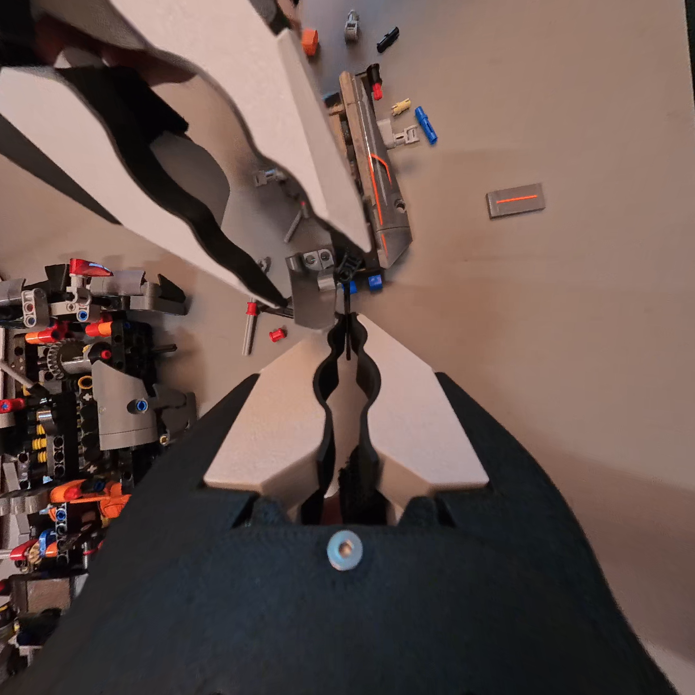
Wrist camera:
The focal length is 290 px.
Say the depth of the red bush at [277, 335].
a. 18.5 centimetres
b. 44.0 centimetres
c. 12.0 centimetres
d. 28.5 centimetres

a

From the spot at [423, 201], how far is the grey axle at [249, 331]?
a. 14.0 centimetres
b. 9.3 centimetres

a

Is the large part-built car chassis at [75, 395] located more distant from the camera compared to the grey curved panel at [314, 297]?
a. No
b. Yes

b

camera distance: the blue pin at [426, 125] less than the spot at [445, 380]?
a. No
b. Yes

a

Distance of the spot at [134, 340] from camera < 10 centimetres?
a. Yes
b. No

b

